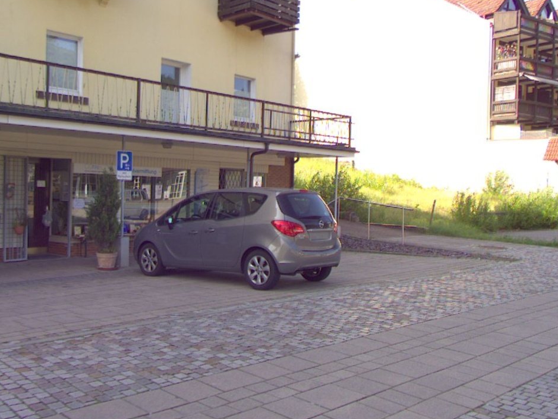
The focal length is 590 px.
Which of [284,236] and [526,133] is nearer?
[284,236]

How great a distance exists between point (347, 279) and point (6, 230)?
7.20 metres

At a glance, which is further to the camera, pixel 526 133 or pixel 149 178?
pixel 526 133

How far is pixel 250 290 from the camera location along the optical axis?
356 inches

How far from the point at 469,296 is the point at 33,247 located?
9492 mm

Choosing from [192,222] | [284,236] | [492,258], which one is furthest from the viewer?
[492,258]

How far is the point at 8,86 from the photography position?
39.2 ft

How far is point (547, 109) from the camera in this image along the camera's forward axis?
43.8m

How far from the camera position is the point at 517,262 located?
14.0 m

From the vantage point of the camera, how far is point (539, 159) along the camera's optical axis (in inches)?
1613

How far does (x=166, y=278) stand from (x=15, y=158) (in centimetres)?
463

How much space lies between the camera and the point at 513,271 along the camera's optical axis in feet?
41.5

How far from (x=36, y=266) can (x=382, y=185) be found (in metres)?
27.7

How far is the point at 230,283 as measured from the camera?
10030mm

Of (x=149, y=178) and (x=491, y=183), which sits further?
(x=491, y=183)

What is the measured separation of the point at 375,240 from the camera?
694 inches

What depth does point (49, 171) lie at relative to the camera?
44.5 feet

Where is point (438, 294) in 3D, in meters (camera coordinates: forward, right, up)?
(9.39, 2.35, -1.23)

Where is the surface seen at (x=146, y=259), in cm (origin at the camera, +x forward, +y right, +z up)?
(1099, -253, -92)

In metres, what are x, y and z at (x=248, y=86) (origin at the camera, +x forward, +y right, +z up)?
(18.59, -0.99, 3.71)

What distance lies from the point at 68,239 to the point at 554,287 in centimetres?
984

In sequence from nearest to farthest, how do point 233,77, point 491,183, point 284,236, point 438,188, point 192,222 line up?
point 284,236 → point 192,222 → point 233,77 → point 491,183 → point 438,188

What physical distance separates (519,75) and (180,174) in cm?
3366
